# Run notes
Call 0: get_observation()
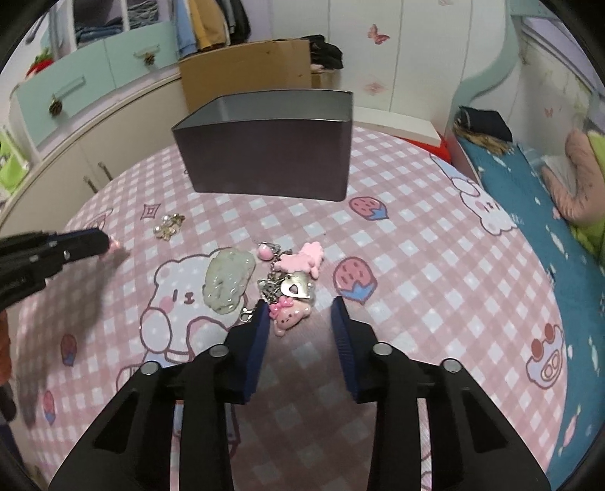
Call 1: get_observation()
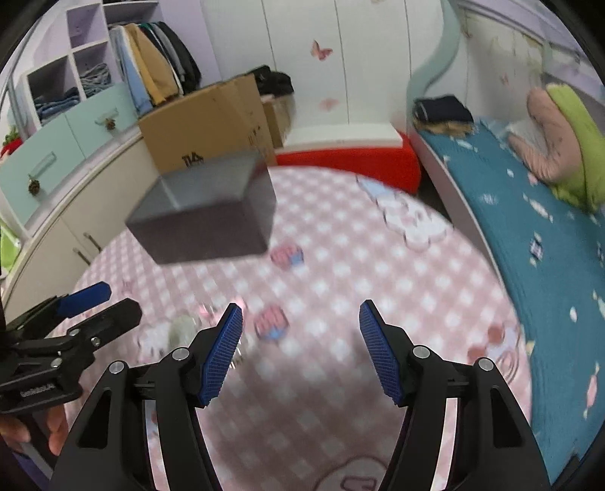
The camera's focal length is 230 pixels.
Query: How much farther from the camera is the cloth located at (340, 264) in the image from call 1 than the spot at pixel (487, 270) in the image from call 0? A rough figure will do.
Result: 63 mm
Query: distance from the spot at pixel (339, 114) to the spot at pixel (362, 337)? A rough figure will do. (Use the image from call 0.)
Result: 212 mm
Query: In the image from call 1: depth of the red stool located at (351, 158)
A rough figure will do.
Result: 1129 mm
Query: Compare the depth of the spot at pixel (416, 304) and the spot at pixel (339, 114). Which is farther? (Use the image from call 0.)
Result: the spot at pixel (339, 114)
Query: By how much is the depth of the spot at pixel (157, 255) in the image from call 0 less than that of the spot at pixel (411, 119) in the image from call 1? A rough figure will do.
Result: 990 mm
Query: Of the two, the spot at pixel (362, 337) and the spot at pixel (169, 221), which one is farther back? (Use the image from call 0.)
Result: the spot at pixel (169, 221)
